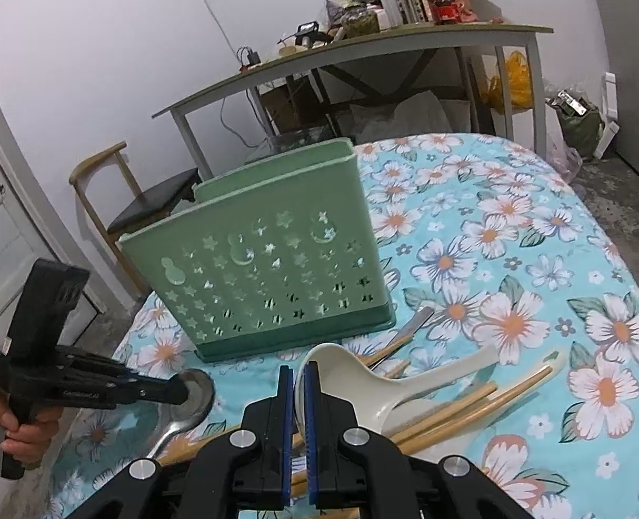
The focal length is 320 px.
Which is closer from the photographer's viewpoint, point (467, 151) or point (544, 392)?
point (544, 392)

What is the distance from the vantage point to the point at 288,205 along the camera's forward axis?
0.204 metres

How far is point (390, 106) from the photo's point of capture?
136.5 centimetres

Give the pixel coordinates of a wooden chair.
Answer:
(141,196)

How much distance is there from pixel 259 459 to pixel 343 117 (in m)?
1.731

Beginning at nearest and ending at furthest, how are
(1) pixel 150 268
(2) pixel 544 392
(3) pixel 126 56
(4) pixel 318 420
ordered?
(4) pixel 318 420 → (2) pixel 544 392 → (1) pixel 150 268 → (3) pixel 126 56

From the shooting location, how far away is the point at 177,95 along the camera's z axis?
1592 mm

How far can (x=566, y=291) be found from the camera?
220mm

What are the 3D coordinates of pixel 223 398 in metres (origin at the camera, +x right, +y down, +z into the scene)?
(-0.078, 0.113, 0.240)

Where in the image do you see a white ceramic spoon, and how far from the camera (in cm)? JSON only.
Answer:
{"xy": [383, 391], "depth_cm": 16.0}

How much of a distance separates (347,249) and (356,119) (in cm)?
125.6

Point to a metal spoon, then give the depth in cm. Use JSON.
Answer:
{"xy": [199, 396], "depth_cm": 24.5}

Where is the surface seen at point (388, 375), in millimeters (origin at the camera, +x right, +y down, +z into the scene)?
(50, 81, 218)

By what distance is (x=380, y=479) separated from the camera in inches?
2.39

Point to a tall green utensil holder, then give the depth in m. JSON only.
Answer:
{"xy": [268, 275], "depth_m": 0.234}

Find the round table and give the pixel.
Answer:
(589, 275)

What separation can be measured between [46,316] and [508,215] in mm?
434

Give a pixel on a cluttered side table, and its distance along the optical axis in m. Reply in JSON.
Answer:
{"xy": [352, 49], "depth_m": 0.681}

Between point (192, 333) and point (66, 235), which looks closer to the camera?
point (192, 333)

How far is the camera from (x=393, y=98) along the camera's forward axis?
1500mm

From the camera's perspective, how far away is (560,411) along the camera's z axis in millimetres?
151

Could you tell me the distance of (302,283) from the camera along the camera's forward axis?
0.239m

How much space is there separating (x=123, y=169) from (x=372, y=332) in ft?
4.971
